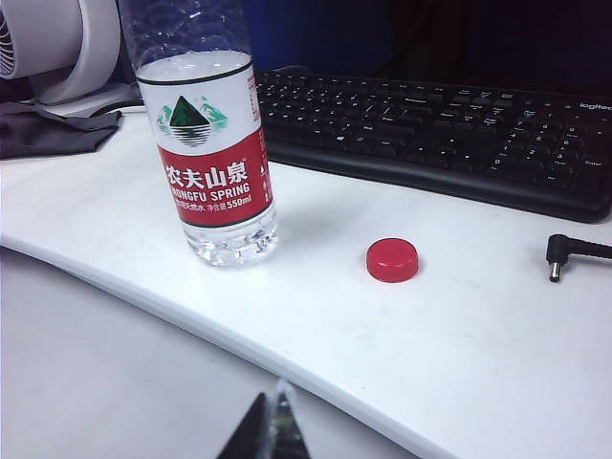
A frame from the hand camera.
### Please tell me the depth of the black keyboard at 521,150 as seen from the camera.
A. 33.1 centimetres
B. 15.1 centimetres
A.

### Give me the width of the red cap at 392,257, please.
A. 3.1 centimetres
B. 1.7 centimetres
A.

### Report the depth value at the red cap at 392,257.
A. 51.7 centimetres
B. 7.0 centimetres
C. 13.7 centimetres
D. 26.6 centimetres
D.

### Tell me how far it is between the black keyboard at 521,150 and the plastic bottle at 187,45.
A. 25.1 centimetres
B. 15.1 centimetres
A.

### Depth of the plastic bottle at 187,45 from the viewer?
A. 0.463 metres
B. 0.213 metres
B.

